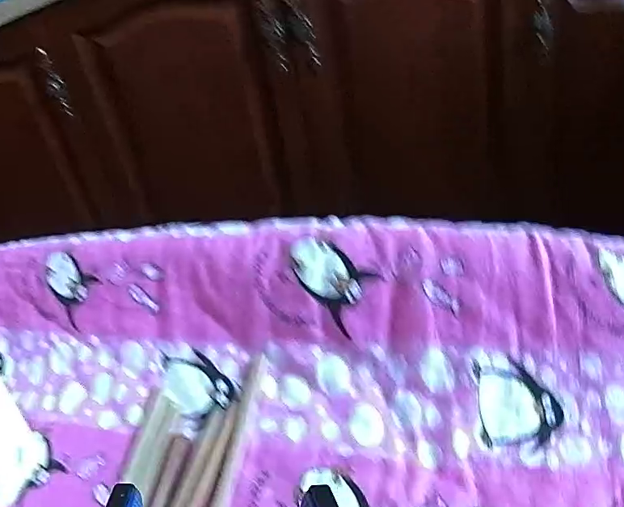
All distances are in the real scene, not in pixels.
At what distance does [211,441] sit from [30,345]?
17.7cm

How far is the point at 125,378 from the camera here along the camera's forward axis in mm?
301

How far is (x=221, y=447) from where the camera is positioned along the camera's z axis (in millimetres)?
253

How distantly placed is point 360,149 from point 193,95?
30.7cm

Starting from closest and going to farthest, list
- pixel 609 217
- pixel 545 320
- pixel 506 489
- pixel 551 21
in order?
pixel 506 489, pixel 545 320, pixel 551 21, pixel 609 217

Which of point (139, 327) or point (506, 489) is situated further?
point (139, 327)

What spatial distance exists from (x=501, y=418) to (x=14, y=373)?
335 millimetres

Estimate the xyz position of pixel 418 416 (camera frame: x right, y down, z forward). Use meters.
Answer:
(0.060, 0.085, 0.256)

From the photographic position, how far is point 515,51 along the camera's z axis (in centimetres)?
75.7

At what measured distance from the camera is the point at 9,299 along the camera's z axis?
0.34 m

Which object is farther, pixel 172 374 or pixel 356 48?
pixel 356 48

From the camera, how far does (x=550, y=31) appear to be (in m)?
0.73

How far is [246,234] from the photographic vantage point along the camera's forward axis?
1.060 feet

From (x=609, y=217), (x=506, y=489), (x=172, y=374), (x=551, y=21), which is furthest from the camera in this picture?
(x=609, y=217)

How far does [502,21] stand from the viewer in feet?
2.39

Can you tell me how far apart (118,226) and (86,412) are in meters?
0.78

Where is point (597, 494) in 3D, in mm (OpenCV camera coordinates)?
(156, 110, 207)

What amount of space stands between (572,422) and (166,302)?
26.2cm

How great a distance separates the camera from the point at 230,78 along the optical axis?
0.82 metres

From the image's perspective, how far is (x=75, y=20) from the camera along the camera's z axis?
732 millimetres

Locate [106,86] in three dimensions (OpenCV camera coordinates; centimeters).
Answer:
(-34.7, -31.9, 81.3)

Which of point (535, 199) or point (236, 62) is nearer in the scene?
point (236, 62)

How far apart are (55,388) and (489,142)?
812 mm
